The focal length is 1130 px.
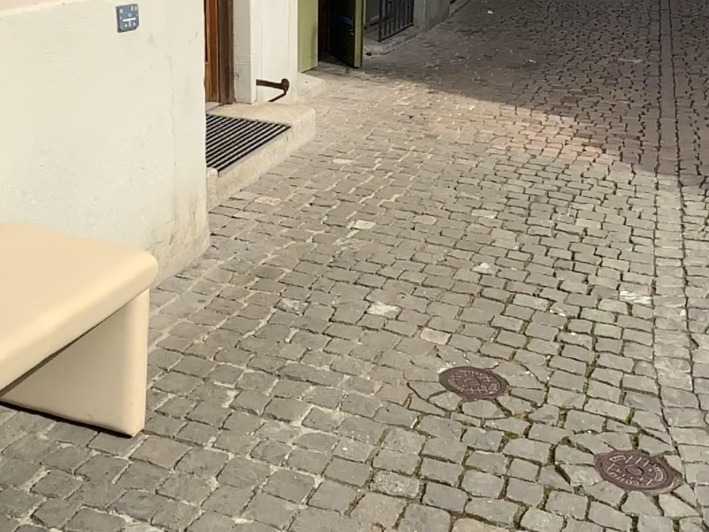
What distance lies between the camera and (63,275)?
2.47 m

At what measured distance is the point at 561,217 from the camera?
4.73m

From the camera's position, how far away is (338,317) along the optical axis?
358cm

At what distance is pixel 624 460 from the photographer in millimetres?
2891

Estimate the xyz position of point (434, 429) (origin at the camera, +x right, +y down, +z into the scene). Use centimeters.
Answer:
(20, 42, 296)

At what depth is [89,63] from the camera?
3.17m

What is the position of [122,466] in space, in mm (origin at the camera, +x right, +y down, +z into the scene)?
(-549, 471, 2666)

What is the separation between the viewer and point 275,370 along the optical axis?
3199 millimetres

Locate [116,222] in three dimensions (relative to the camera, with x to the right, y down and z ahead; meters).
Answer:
(-0.74, -0.13, 3.47)

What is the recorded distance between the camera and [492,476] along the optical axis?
2.77 meters

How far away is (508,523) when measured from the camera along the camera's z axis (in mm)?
2583

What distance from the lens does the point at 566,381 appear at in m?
3.30
